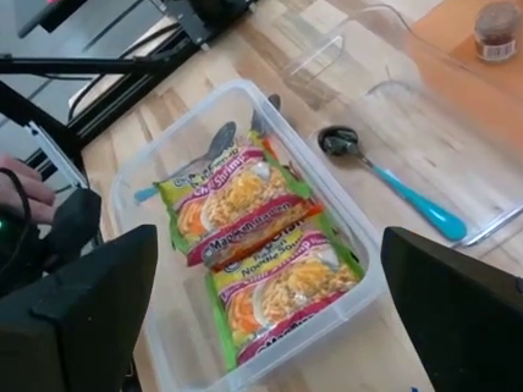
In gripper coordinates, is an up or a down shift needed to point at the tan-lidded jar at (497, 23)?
up
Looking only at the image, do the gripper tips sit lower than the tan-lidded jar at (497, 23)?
yes
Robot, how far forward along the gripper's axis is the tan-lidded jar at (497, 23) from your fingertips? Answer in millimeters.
329
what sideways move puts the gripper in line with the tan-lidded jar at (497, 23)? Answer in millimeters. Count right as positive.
255
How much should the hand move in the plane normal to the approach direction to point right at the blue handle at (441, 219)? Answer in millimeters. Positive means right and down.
188, 118
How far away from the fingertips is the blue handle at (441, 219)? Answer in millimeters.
330
